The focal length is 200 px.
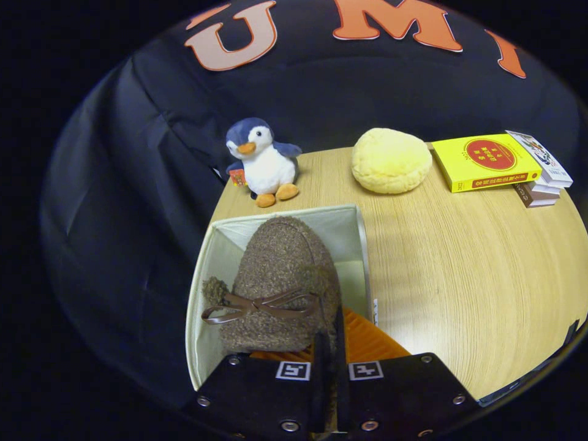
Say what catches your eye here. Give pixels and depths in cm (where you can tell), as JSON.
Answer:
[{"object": "toy penguin", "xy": [260, 160], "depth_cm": 41.1}, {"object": "tabletop", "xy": [472, 269], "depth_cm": 23.7}, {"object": "open storage box", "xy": [356, 236]}, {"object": "book", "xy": [484, 162], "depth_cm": 27.9}, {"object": "round cushion", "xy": [391, 160], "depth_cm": 31.6}, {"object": "shoe", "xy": [282, 276], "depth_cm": 13.0}]

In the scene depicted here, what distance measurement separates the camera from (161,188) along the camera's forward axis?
2.230 ft

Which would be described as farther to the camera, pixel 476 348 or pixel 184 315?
pixel 184 315

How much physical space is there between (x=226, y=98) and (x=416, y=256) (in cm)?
73.8

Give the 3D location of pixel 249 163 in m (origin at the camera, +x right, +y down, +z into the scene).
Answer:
(-0.101, -0.143, 0.420)

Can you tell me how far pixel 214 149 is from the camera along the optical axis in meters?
0.729

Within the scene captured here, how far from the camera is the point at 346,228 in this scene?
8.83 inches

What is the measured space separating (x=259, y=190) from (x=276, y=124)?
1.000 ft

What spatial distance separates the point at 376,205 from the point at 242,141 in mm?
311

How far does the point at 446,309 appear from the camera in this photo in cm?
22.2

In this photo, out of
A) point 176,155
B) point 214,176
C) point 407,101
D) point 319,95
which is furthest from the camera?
point 214,176

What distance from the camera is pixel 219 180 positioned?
2.822 ft

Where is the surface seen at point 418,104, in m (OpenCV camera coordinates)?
(0.315, -0.375, 0.380)

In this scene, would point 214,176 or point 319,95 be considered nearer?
point 319,95

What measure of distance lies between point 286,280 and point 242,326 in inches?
1.78

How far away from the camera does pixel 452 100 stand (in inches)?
12.45

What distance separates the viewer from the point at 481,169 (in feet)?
0.916

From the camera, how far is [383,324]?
0.252 metres
